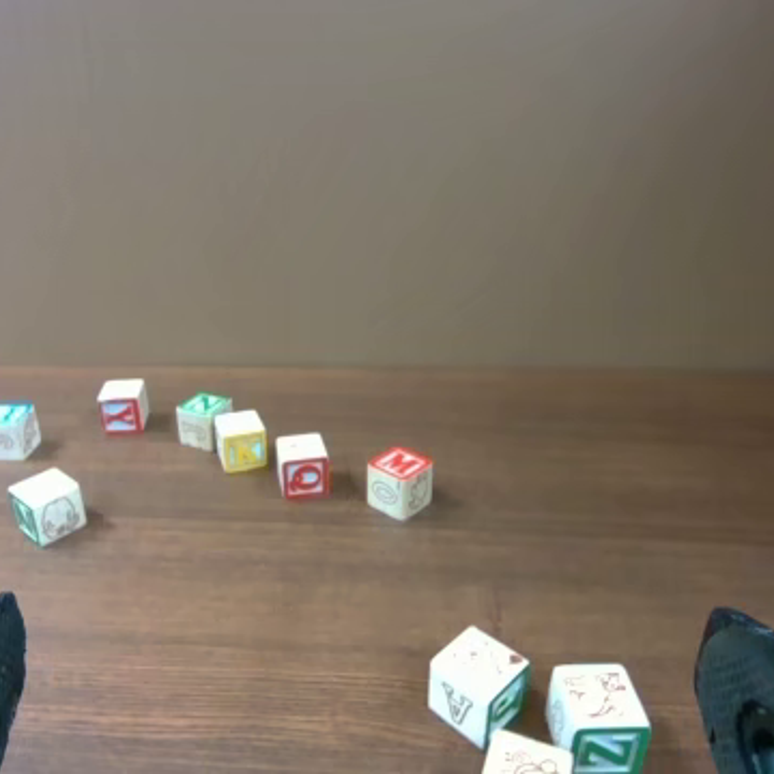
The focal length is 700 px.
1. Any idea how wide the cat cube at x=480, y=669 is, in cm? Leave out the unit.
4.2
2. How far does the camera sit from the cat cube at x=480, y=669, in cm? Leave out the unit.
28.9
